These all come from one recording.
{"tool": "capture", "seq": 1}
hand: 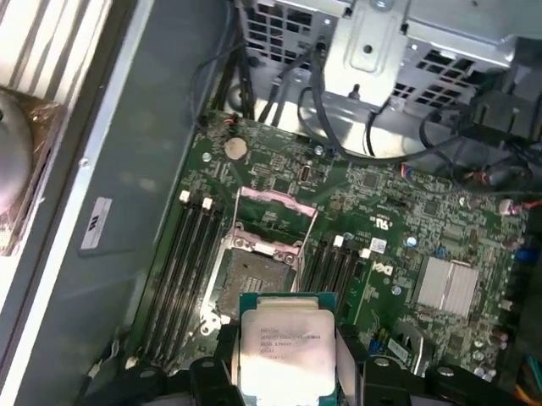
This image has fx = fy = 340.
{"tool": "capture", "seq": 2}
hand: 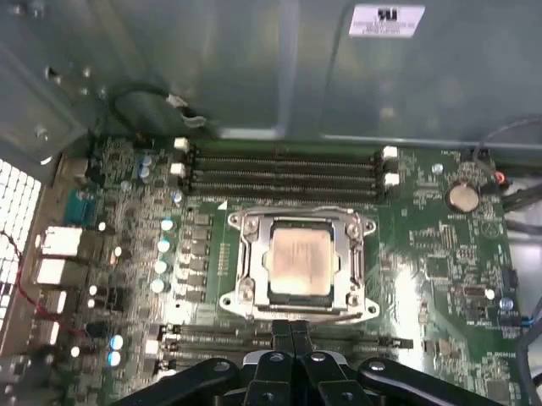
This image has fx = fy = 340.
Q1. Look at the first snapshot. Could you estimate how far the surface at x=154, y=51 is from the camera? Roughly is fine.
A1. 180 millimetres

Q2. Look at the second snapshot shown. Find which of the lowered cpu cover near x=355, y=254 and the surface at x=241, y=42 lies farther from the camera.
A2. The lowered cpu cover near x=355, y=254

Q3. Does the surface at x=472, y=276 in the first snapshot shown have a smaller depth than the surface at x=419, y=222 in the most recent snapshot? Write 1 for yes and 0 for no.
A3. 0

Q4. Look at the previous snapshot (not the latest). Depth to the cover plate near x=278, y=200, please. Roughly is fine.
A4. 298 millimetres

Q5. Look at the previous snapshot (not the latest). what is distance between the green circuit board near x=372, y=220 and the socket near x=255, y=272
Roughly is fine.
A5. 113 millimetres

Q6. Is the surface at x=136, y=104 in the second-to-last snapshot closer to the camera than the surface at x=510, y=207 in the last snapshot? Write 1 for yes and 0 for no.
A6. 1

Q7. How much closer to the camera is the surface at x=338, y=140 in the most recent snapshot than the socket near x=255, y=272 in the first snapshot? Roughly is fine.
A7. 41 millimetres

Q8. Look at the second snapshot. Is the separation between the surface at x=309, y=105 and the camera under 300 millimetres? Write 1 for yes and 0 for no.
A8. 1

